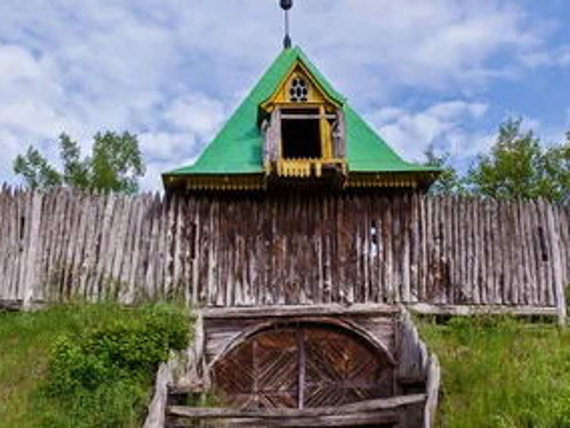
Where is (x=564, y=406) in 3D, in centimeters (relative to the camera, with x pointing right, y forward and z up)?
(403, 1103, -277)

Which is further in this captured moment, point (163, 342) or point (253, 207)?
point (253, 207)

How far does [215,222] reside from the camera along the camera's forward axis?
51.4 feet

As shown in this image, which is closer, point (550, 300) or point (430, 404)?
point (430, 404)

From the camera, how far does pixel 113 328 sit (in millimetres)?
13176

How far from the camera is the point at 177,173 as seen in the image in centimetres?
1541

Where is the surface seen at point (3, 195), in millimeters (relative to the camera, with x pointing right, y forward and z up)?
(-5816, 16160, 362)

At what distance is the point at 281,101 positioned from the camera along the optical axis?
15.8 meters

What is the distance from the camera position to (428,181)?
15925 mm

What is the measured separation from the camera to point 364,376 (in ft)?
47.3

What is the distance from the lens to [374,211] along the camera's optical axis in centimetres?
1575

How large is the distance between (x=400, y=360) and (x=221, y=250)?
161 inches

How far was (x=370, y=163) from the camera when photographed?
1591cm

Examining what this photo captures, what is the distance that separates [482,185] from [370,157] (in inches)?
294

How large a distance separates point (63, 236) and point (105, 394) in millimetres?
4708

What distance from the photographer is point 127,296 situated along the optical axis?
592 inches

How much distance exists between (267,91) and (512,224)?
5.94 meters

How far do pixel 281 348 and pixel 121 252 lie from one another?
3770 millimetres

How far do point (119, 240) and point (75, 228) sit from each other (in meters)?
0.95

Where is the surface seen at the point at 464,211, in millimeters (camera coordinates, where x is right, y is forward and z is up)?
(3698, 16123, 31)

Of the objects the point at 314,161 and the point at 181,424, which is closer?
the point at 181,424
